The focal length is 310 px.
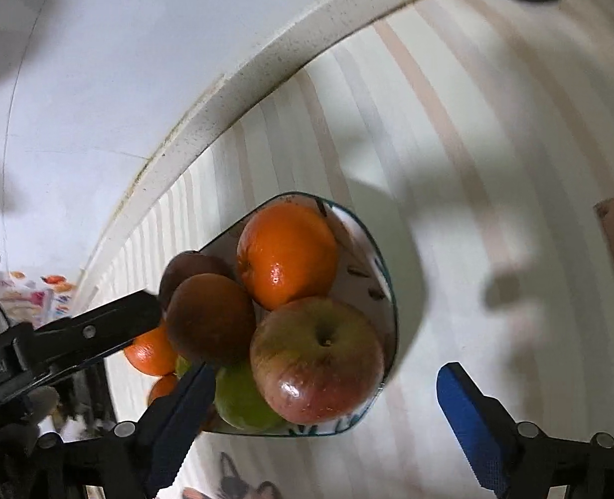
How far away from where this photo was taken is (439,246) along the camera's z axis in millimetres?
160

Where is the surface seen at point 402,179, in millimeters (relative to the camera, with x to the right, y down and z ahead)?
(57, -44, 178)

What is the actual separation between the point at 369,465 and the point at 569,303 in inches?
6.37

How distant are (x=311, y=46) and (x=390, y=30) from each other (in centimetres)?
6.9

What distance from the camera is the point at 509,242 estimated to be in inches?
5.37

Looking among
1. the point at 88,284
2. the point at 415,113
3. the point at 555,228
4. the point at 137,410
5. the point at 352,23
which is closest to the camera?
the point at 555,228

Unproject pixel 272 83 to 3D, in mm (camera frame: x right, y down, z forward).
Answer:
(-34, -155, 257)

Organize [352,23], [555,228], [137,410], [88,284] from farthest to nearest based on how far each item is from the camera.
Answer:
[88,284] > [137,410] > [352,23] > [555,228]

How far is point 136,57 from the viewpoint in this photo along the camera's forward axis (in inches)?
7.48

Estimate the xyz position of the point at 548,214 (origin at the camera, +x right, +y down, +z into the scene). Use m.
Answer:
(0.124, -0.022, 0.123)

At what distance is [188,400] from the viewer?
0.09 m

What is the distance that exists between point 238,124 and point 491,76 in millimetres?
230

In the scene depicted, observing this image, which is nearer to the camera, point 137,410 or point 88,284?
point 137,410

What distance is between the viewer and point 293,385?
4.61 inches

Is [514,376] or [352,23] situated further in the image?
[352,23]

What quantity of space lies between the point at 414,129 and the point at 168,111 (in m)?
0.23

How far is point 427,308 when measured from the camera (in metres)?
0.16

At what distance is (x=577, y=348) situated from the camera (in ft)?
0.34

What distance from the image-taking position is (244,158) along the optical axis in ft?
0.90

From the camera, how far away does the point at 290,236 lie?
0.15m

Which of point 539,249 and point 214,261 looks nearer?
point 539,249

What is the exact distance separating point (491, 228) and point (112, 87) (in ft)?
1.02

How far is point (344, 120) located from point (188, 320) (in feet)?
0.55
